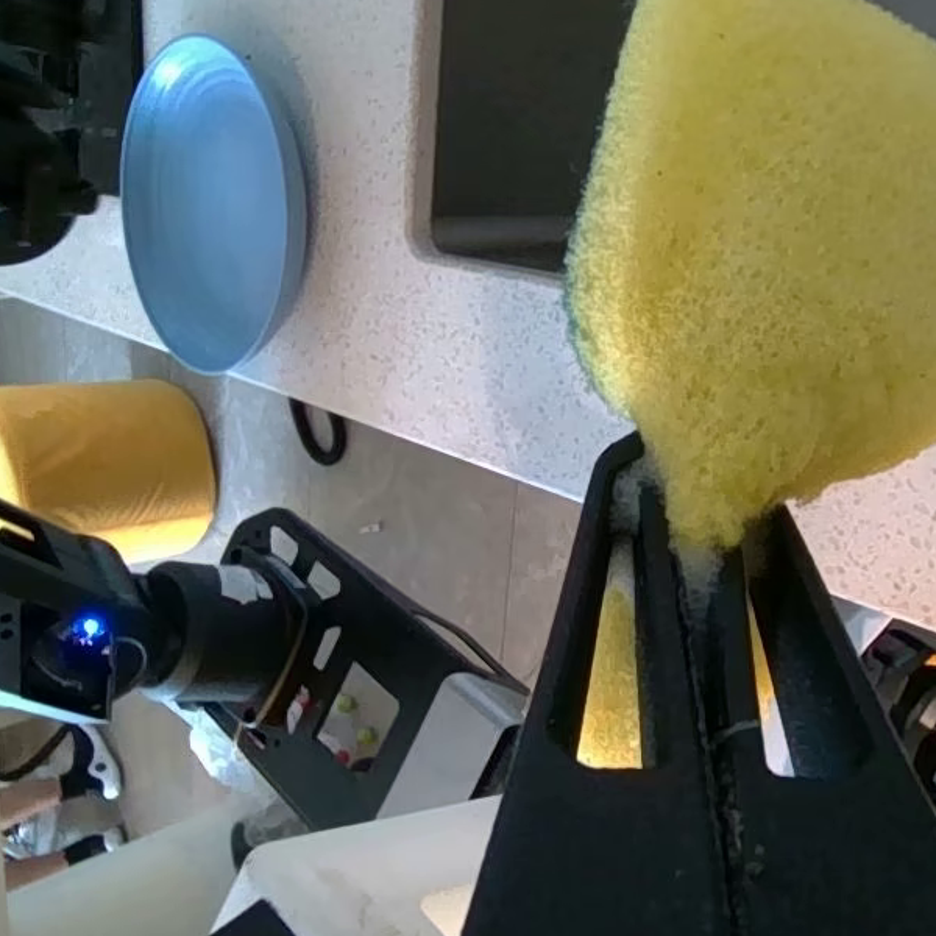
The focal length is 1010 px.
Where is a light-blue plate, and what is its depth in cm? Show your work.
Location: (216, 220)
Edges: (197, 34), (229, 368)
Size in the image = √((229 − 197)² + (368 − 34)²) = 336 px
Real size ≈ 19.4 cm
Distance from the camera = focal length × real size ÷ size in the image = 1010 × 19.4 ÷ 336 = 58.3 cm
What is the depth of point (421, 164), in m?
0.522
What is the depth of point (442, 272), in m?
0.516
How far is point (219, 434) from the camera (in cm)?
243.5
